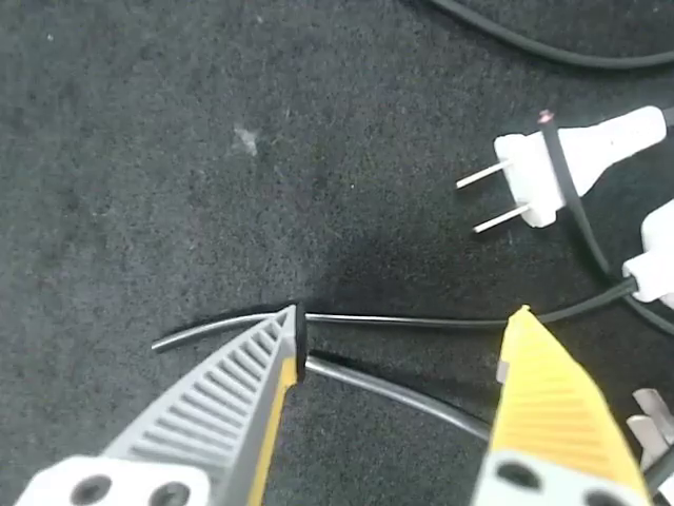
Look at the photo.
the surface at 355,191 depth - 13.0 centimetres
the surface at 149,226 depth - 13.5 centimetres
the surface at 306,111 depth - 12.7 centimetres
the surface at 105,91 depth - 12.8 centimetres
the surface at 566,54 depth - 12.0 centimetres
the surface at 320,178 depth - 13.0 centimetres
